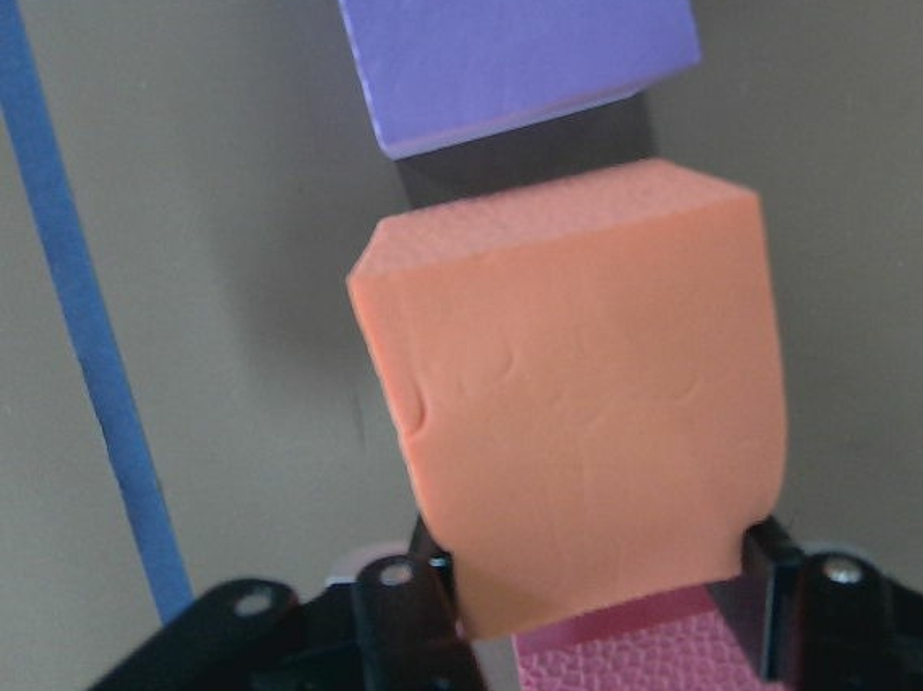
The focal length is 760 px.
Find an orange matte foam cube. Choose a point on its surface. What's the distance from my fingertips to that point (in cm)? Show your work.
Where the fingertips would meet: pixel (587, 499), depth ≈ 15.9 cm
Orange matte foam cube: pixel (571, 334), depth ≈ 11.5 cm
Forward = object depth - fingertip depth = 11.5 - 15.9 = -4.4 cm
Right of the fingertips ≈ -0.5 cm
Down from the fingertips ≈ -3.6 cm
Total distance = sqrt(forward^2 + right^2 + down^2) = sqrt((-4.4)^2 + (-0.5)^2 + (-3.6)^2) = 5.7 cm
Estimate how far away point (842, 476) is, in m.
0.224
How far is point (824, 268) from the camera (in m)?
0.213
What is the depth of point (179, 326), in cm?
19.3
